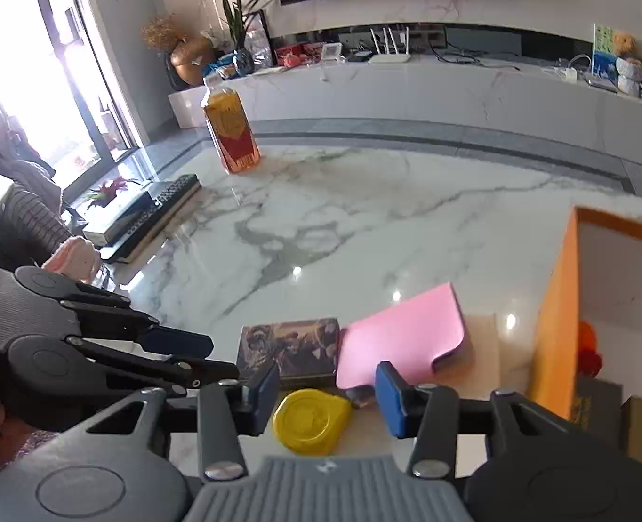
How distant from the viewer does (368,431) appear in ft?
0.802

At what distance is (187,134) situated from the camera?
7.635ft

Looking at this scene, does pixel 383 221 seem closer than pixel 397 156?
Yes

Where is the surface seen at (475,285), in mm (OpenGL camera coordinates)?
(153, -22, -326)

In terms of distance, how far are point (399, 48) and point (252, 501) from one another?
6.413 feet

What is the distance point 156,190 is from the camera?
1.958 ft

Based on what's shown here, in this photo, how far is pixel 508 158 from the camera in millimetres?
1258

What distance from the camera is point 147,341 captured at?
0.211 metres

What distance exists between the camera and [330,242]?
0.419 m

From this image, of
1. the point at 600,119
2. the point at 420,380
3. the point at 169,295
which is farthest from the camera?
the point at 600,119

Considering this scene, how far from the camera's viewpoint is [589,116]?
1.140 m

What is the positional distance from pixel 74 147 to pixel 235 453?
9.861 feet

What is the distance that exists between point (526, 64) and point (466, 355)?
1.772 metres

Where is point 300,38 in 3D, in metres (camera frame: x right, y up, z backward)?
(-0.129, 1.369, -1.859)

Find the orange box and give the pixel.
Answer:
(552, 325)

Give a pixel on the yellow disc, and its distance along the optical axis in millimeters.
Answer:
(312, 421), 240 millimeters

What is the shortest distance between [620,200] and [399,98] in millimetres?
1425

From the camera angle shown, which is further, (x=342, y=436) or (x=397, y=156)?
(x=397, y=156)

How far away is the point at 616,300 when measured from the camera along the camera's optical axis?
0.758 ft
